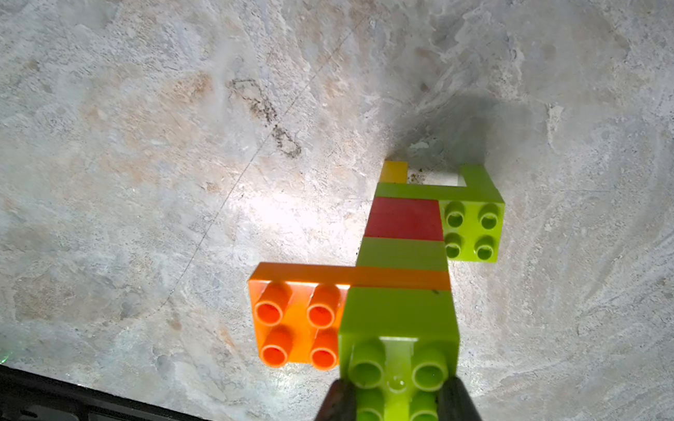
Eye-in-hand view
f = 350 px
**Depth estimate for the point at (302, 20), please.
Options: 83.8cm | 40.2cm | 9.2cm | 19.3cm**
19.3cm

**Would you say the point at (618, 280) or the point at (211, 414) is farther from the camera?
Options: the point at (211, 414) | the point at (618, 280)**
the point at (211, 414)

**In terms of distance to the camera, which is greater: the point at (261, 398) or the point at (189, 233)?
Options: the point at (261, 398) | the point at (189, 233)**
the point at (261, 398)

